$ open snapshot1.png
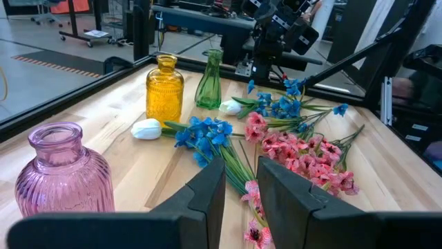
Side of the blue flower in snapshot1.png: right.
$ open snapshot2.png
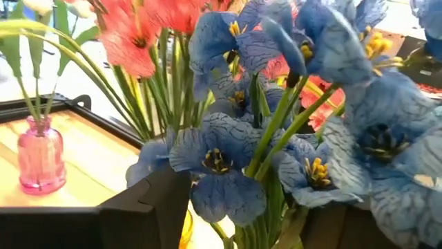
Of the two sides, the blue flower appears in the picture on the right.
